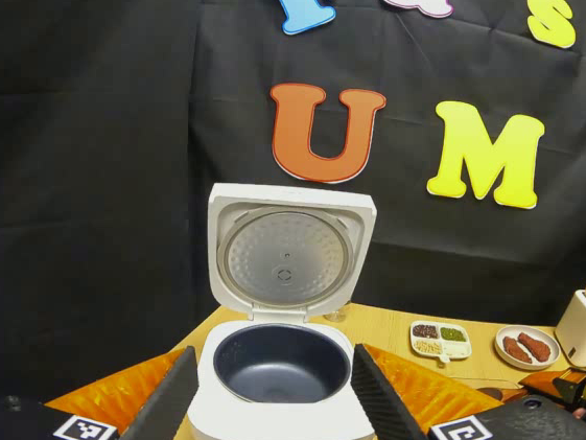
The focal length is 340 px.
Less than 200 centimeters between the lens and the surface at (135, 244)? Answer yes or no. Yes
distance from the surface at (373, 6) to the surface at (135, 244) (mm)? 989 millimeters
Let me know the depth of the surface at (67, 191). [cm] 62.5 centimeters
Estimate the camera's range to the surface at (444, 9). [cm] 67.1 centimeters
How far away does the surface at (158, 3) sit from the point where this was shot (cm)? 66.1 centimeters
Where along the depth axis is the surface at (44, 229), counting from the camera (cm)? 58.8 centimeters
